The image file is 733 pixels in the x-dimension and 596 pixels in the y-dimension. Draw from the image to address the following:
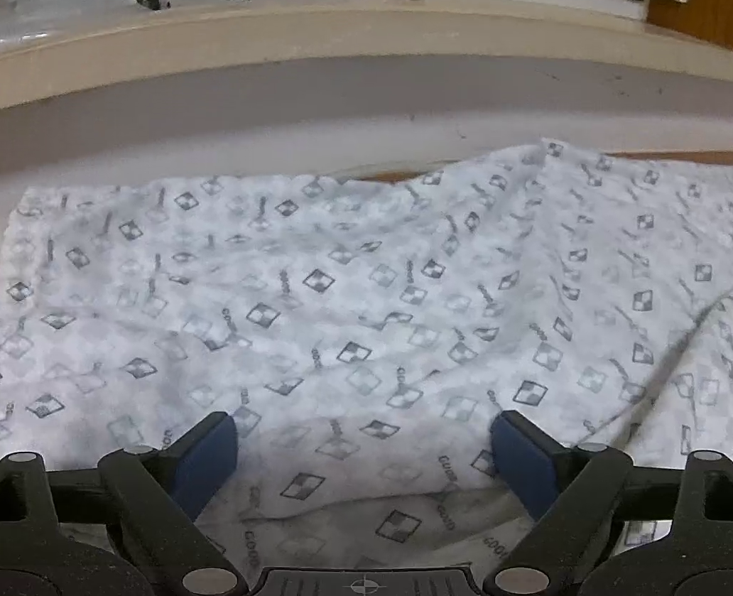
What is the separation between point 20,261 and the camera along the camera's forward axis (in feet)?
0.642

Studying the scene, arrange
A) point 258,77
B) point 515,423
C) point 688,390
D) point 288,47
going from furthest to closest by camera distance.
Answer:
point 258,77 → point 288,47 → point 688,390 → point 515,423

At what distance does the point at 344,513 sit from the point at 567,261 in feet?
0.499

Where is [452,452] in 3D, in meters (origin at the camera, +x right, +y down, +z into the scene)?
(0.025, 0.045, 0.148)

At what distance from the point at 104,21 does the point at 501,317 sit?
0.744ft

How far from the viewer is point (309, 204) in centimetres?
26.5

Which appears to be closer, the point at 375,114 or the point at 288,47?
the point at 288,47

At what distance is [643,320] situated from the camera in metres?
0.192

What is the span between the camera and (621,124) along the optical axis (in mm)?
386

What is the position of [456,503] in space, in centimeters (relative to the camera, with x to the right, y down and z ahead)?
(2.4, 5.5, 13.4)

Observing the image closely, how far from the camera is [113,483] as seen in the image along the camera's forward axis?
0.260 feet

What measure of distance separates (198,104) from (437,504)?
0.244 m

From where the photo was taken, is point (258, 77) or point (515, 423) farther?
point (258, 77)

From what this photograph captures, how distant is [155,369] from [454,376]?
0.318 ft

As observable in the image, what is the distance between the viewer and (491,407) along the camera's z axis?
0.162m

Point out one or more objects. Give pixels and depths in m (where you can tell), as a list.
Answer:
- window ledge [319,45]
- white garment [388,320]: 0.198 m

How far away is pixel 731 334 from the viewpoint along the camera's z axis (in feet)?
0.577

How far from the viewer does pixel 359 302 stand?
0.205 m
